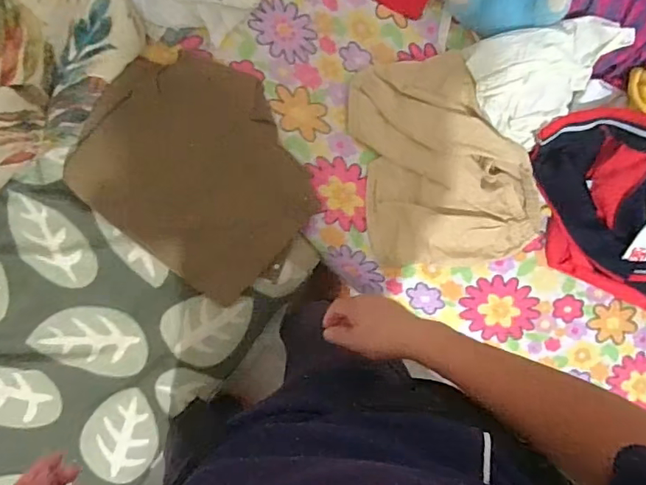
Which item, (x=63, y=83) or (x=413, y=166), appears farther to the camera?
(x=413, y=166)

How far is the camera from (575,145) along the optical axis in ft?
2.991

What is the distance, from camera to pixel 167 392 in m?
0.889

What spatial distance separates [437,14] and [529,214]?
40.4 centimetres

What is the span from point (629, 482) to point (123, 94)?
82.9cm

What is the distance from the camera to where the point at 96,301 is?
87.0cm

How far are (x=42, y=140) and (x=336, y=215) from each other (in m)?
0.496

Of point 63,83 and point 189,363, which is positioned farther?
point 189,363

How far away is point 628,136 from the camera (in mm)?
860

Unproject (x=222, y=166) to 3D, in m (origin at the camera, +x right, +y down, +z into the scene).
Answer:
(-0.175, -0.131, 0.880)

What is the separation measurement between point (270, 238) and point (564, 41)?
0.606 metres

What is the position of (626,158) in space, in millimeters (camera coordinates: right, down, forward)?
(516, -144, 880)

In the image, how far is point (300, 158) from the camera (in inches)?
35.51

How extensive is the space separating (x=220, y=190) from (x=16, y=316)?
1.318 feet

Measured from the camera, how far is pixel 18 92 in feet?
2.306

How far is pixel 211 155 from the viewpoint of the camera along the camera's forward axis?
0.873 meters

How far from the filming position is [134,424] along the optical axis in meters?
0.883

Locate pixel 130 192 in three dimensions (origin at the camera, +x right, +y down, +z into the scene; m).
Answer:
(-0.328, -0.084, 0.861)

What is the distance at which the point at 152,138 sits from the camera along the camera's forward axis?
0.847m

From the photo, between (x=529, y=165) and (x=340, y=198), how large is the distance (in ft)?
1.106
